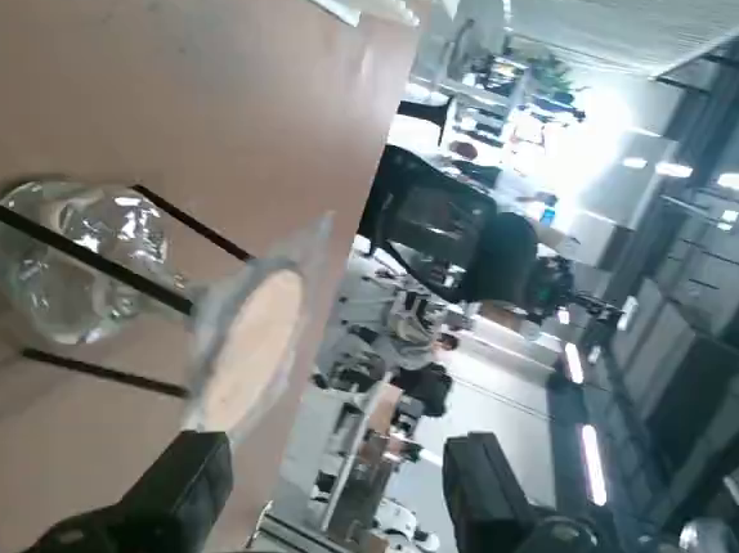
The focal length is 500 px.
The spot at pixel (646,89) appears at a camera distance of 551 cm.
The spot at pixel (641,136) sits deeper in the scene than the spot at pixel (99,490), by 513 cm.
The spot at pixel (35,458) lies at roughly 31 cm from the camera.
